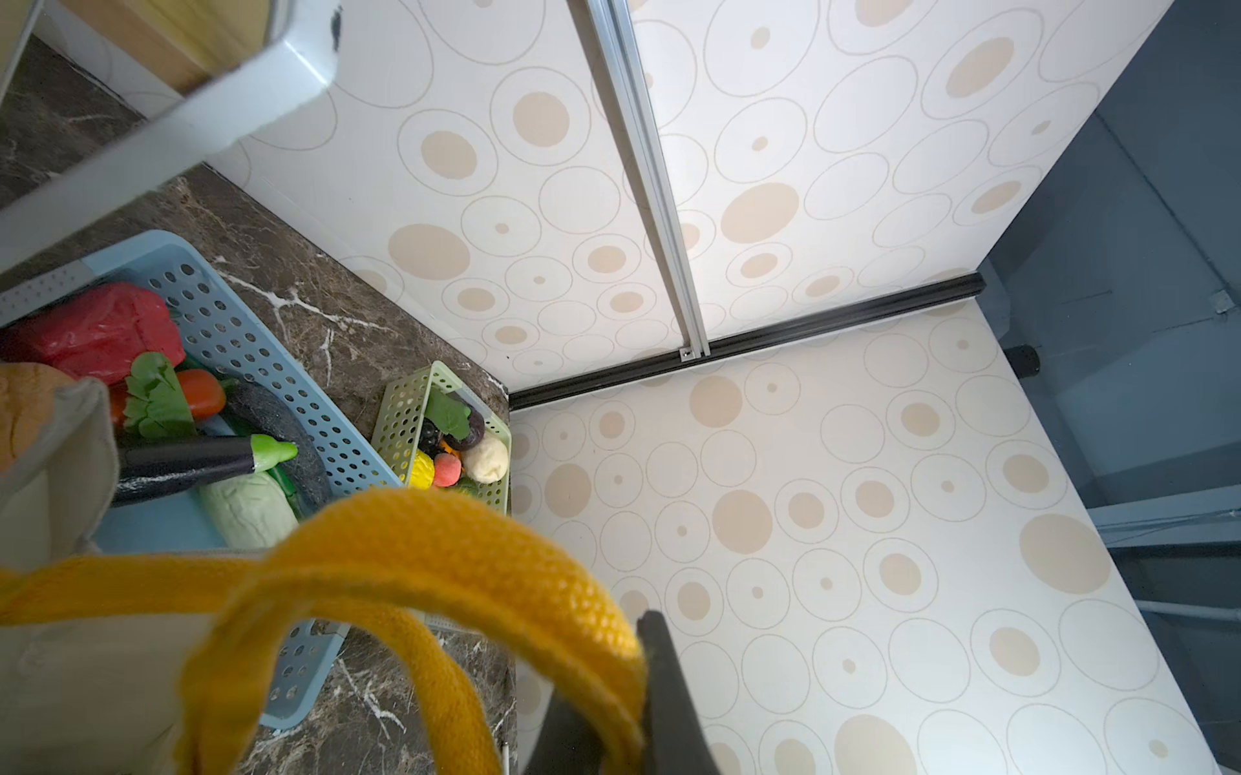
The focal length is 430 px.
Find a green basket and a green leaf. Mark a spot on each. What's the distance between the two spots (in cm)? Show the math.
Green basket: pixel (407, 394), depth ≈ 57.1 cm
Green leaf: pixel (446, 413), depth ≈ 57.0 cm
Offset across the image ≈ 5.6 cm
Depth offset = 57.1 - 57.0 = 0.1 cm
Distance = √(offset across the image² + depth offset²) = √(5.6² + 0.1²) = 5.6 cm
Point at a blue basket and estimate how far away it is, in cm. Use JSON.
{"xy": [157, 262], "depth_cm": 31.9}
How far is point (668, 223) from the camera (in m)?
0.558
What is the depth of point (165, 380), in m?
0.315
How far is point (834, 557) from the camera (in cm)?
73.6
